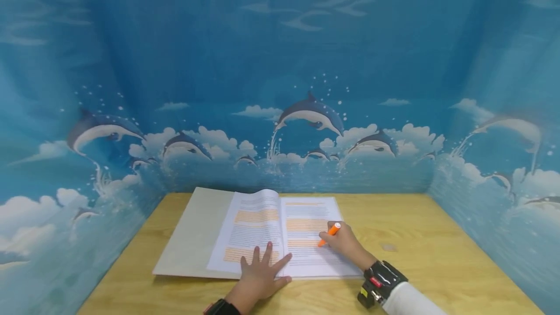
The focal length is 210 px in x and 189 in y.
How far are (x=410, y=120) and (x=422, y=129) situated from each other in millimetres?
62

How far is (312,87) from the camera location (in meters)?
0.52

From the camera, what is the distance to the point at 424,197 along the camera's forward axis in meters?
0.78

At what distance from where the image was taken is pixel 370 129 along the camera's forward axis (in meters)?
0.60

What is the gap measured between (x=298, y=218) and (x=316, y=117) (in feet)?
1.18

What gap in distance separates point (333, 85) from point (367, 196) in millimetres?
483

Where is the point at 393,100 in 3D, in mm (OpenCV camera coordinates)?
(290, -163, 538)

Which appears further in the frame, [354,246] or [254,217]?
[254,217]

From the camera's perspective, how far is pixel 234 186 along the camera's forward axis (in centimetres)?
75.8

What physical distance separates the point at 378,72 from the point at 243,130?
0.38 m

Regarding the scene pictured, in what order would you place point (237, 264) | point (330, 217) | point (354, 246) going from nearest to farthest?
point (354, 246), point (237, 264), point (330, 217)

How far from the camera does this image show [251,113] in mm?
562

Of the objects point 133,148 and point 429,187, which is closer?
point 133,148

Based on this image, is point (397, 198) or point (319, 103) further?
point (397, 198)

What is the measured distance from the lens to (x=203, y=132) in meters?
0.61

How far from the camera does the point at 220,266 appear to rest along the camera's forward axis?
0.52 meters

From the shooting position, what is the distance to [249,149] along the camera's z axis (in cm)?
64.0

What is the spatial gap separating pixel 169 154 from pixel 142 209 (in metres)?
0.21

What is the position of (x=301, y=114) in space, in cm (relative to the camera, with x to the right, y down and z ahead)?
(5.6, -13.1, 56.7)

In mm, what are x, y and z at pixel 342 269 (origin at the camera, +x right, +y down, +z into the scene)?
(157, 314, 528)

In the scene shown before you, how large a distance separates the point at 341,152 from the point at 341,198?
22.0 cm

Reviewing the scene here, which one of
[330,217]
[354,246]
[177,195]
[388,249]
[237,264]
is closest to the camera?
[354,246]

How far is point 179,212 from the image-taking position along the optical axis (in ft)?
2.31
